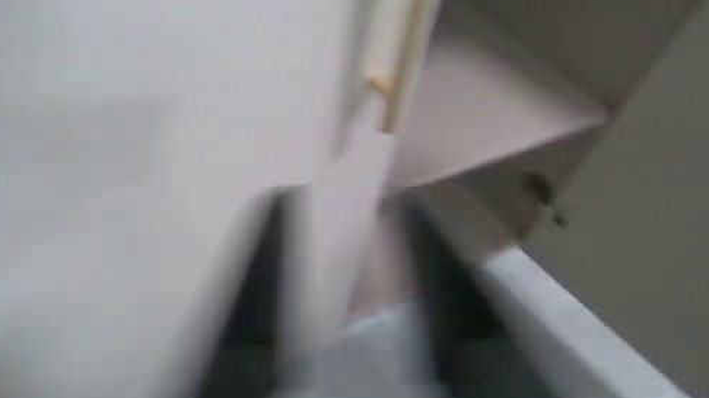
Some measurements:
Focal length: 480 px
the gold handle at [407, 34] depth from viewpoint (cm) = 26.8
estimated depth of pixel [493, 101] (cm) = 59.4
farther from camera (pixel [226, 123] vs pixel [530, 228]) = pixel [530, 228]
pixel [401, 369] depth (cm) = 76.5
line length pixel [226, 123] to the gold handle at [407, 34] (cm) = 11.0
proximity winner pixel [162, 384] vs pixel [171, 79] = pixel [171, 79]
pixel [616, 139] distance to camera (cm) = 62.3
